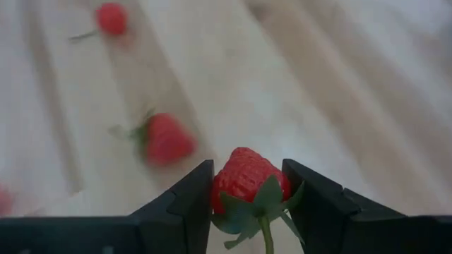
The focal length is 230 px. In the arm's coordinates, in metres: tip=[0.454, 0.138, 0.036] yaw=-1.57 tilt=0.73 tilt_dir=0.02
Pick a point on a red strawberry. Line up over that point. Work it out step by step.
Red strawberry: at (243, 178)
Where the gripper would land: (249, 167)
Error right in the picture ≈ -0.004 m
Error up in the picture ≈ -0.009 m
Picture right, in the arm's axes = (cos(yaw), sin(yaw)) = (cos(-1.57), sin(-1.57)) = (0.001, -1.000)
Picture up, in the arm's axes = (-sin(yaw), cos(yaw)) = (1.000, 0.001)
Move = error right * picture right + error up * picture up = -0.004 * (0.001, -1.000) + (-0.009) * (1.000, 0.001) = (-0.009, 0.004) m
Goal = tip + move = (0.454, 0.138) + (-0.009, 0.004) = (0.445, 0.142) m
Length of the move = sqrt((-0.009)^2 + 0.004^2) = 0.010 m
Already lined up (within 0.02 m)? 0.010 < 0.02, so yes
